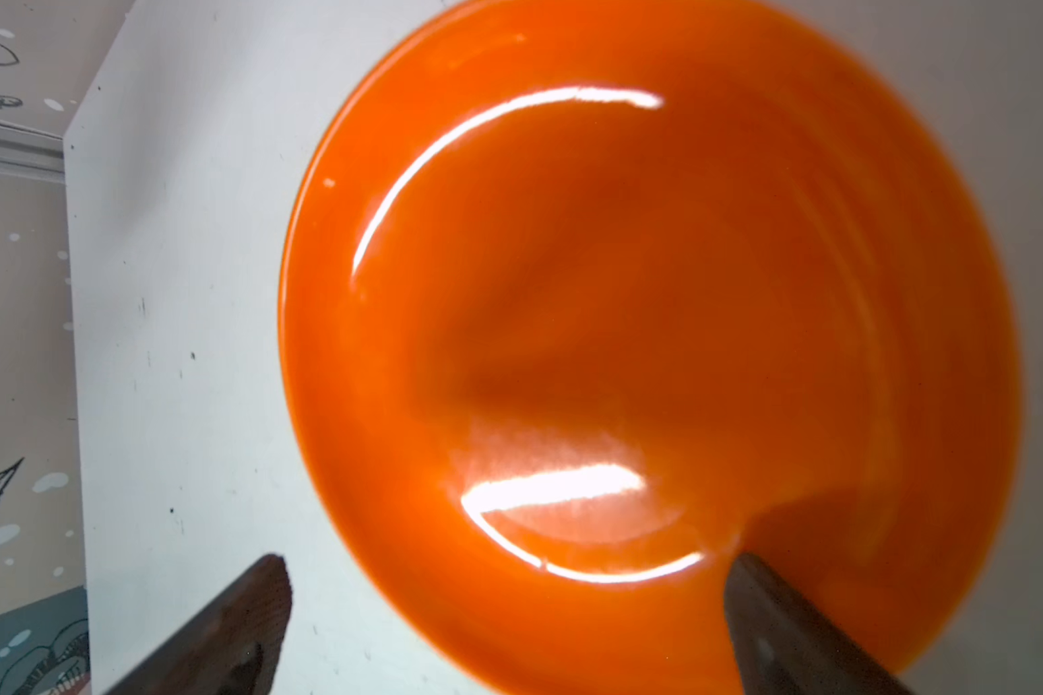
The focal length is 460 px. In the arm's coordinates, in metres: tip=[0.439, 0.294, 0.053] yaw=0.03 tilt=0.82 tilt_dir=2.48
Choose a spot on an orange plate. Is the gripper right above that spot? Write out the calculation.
Orange plate: pixel (648, 333)
Spot straight below the gripper: (567, 534)
Error right in the image ≈ 0.020 m
Error up in the image ≈ 0.047 m
Image right, in the arm's axes = (cos(yaw), sin(yaw)) = (cos(0.03), sin(0.03)) = (1.000, 0.030)
Image up, in the arm's axes = (-sin(yaw), cos(yaw)) = (-0.030, 1.000)
Move = error right × image right + error up × image up = 0.020 × (1.000, 0.030) + 0.047 × (-0.030, 1.000) = (0.019, 0.048) m
New position = tip + move = (0.439, 0.294) + (0.019, 0.048) = (0.458, 0.342) m
Length of the move = √(0.019² + 0.048²) = 0.052 m
Lined up (within 0.02 m)? 0.052 ≥ 0.02, so no
